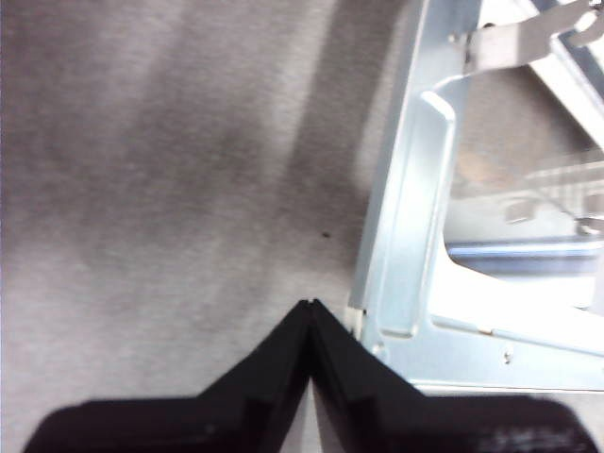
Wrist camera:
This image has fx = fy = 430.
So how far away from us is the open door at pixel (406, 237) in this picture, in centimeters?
12.2 cm
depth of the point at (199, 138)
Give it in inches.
5.8 in
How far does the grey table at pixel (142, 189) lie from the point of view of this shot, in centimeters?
13.8 cm
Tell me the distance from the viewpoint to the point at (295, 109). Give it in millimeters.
169 mm
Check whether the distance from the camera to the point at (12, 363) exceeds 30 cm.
Nope
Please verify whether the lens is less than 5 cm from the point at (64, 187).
Nope
